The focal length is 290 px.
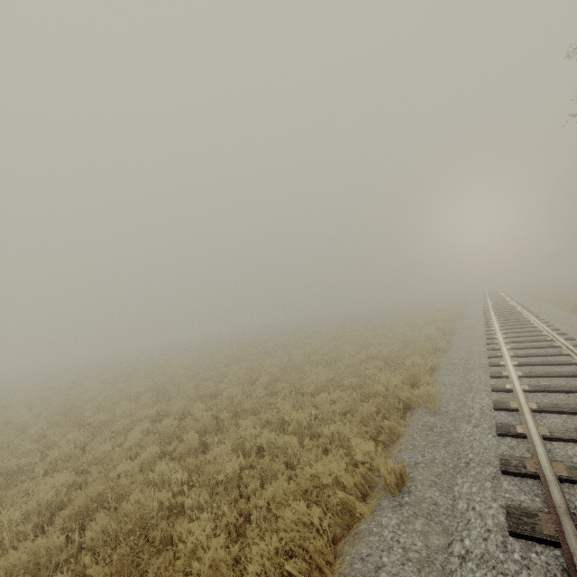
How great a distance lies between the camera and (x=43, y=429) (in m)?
10.9

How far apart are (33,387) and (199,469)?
75.4ft

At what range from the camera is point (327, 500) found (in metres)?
4.42

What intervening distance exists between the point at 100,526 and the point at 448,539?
4.75 m

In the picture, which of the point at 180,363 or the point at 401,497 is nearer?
the point at 401,497

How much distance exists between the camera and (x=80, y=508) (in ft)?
16.3

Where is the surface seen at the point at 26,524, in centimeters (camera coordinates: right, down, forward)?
(-442, 398, 487)

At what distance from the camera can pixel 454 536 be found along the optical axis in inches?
123

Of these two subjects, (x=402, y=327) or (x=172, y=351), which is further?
(x=172, y=351)

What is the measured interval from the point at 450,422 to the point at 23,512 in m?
8.13

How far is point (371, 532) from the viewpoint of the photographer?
3.43 meters

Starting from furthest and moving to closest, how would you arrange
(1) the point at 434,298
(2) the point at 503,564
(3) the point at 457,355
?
(1) the point at 434,298
(3) the point at 457,355
(2) the point at 503,564

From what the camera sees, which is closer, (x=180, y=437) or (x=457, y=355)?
(x=180, y=437)

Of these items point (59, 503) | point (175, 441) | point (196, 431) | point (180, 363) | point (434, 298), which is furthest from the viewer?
point (434, 298)

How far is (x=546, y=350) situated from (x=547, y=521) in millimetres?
8249

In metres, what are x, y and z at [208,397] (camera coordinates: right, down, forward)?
(-3.28, 4.47, 11.86)

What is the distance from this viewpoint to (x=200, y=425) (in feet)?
25.9

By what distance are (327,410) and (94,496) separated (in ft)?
16.7

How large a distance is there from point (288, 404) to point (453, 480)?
5.25 meters

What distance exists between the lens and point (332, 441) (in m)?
6.28

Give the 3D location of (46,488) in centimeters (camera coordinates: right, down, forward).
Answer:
(-489, 403, 582)

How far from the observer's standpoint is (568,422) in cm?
477
